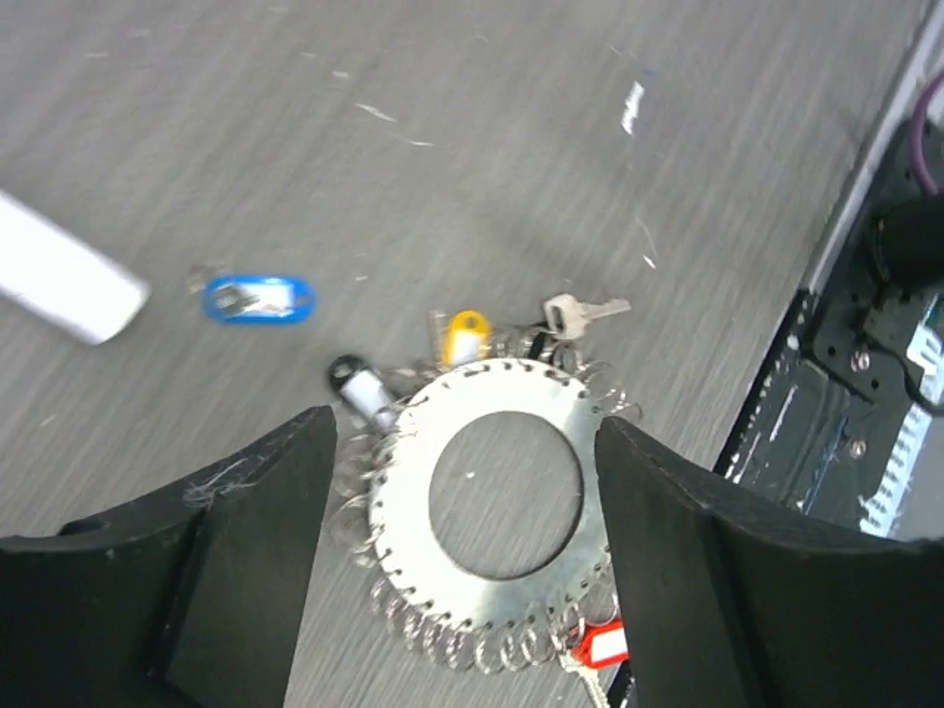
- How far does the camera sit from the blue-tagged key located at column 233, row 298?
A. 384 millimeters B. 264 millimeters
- B.
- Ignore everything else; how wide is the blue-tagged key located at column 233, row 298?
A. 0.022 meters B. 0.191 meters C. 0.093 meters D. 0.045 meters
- A.
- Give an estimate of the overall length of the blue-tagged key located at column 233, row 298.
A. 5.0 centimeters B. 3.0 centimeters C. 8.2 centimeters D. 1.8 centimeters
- A.
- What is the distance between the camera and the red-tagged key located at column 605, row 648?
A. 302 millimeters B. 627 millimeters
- A.
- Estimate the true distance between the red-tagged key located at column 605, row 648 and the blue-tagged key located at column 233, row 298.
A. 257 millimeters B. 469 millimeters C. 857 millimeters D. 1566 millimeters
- A.
